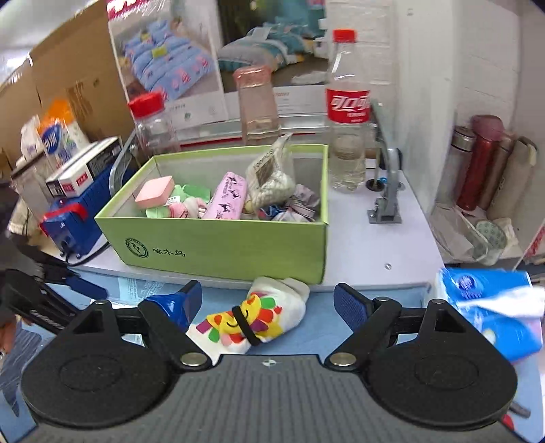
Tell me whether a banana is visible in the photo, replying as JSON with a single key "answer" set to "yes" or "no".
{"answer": "no"}
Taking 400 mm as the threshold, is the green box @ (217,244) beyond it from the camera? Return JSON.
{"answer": false}
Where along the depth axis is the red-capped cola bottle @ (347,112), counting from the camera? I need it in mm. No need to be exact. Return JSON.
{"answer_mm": 292}
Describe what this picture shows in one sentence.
A black two-fingered gripper reaches over a cluttered table holding an open bin of assorted items, a colourful packet and several bottles.
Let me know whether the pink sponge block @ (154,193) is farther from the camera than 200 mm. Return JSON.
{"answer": true}
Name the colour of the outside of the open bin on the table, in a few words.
Olive green
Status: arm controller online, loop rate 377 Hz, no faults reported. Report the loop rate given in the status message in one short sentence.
The loop rate is 377 Hz.
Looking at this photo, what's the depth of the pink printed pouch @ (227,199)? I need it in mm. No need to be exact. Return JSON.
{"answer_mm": 282}
